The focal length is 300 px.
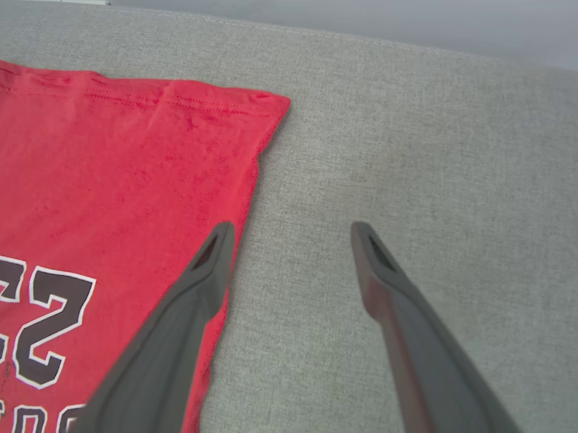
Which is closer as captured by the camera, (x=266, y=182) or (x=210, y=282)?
(x=210, y=282)

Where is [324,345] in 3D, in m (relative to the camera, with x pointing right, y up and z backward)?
(0.023, -0.082, -0.186)

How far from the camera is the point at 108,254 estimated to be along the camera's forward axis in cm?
19.8

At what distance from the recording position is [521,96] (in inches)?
8.12

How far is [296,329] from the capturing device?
188 millimetres

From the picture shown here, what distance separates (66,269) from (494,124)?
313 millimetres

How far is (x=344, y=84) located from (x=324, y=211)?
3.81 inches

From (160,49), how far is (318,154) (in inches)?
6.09

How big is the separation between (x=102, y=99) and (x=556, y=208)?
331mm

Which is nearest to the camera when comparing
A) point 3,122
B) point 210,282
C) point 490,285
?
point 210,282

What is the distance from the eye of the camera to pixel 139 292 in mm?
193

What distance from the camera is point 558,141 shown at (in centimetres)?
19.7

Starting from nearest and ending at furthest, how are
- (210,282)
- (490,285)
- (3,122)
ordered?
1. (210,282)
2. (490,285)
3. (3,122)

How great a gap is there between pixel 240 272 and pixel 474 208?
0.159 metres

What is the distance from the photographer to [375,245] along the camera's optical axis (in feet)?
0.305

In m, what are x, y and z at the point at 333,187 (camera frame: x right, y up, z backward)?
(0.030, 0.020, -0.199)

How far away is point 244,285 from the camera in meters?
0.193

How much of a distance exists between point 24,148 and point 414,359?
0.288m

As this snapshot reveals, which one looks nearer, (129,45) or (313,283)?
(313,283)

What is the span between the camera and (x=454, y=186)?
0.639 ft

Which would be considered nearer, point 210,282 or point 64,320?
point 210,282

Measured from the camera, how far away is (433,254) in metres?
0.189

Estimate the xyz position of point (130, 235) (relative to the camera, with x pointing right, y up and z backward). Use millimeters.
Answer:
(-107, -13, -198)
